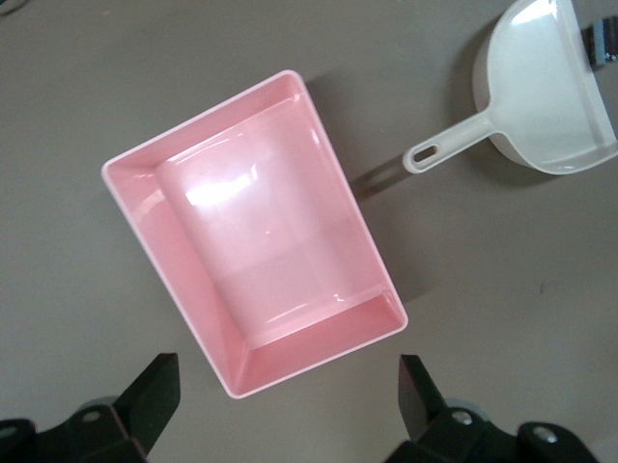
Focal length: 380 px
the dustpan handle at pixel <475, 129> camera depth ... 0.428 m
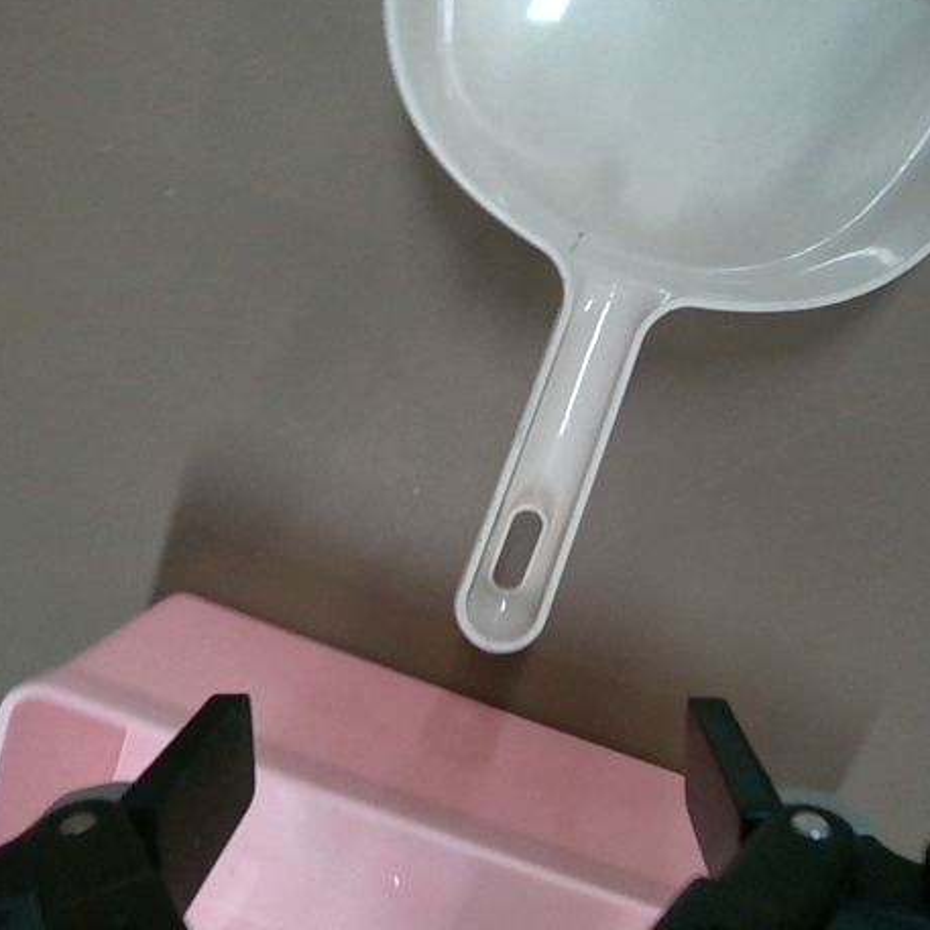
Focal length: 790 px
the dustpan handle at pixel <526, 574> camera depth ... 0.270 m
